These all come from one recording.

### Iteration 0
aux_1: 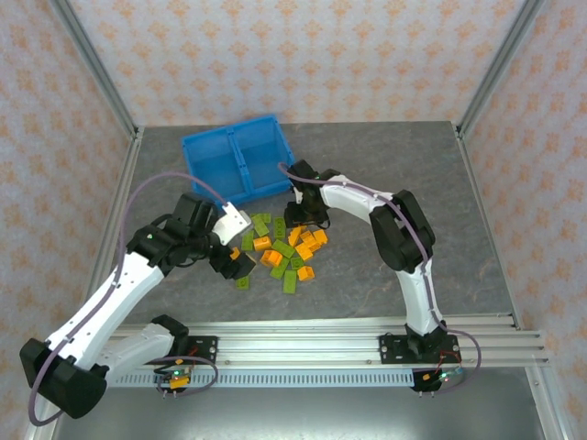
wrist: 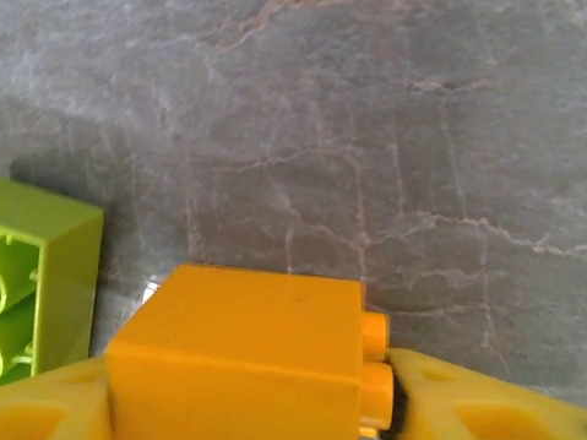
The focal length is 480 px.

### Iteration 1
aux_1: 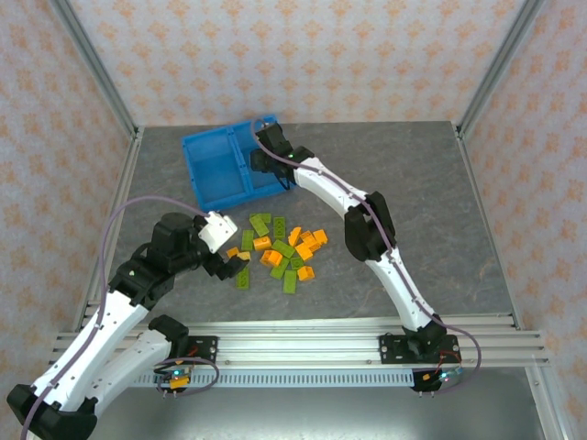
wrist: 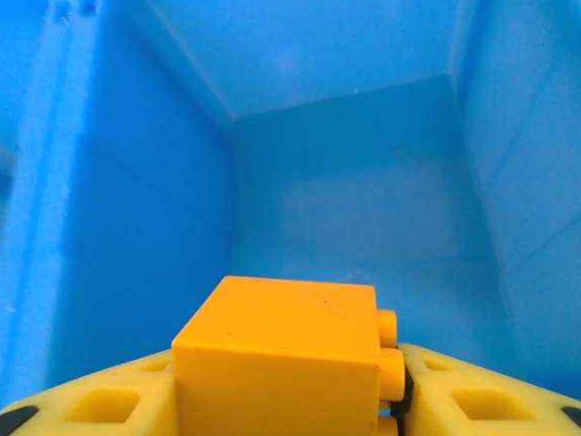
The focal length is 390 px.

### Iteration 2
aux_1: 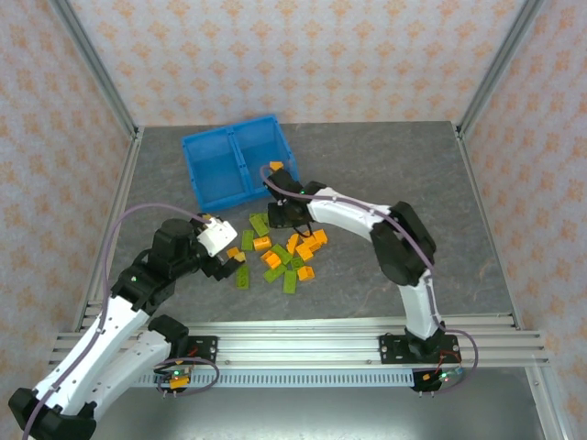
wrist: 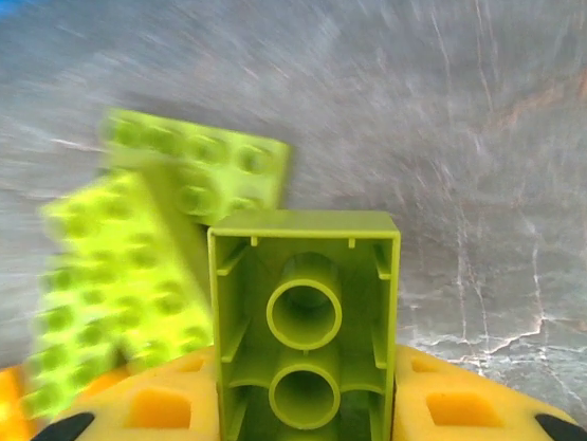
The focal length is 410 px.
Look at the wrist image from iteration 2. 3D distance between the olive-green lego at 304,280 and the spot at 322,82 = 7.9 cm
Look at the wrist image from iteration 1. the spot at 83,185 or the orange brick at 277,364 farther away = the spot at 83,185
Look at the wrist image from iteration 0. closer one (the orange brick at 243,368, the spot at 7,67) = the orange brick at 243,368
